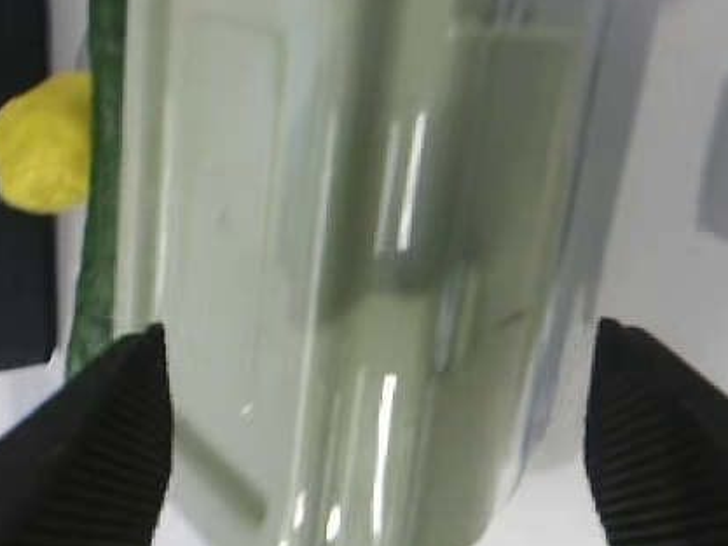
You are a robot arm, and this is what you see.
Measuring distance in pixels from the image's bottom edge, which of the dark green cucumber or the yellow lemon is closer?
The dark green cucumber

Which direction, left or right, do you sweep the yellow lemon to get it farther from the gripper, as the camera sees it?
Left

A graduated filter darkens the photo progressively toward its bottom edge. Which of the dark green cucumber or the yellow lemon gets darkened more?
The dark green cucumber

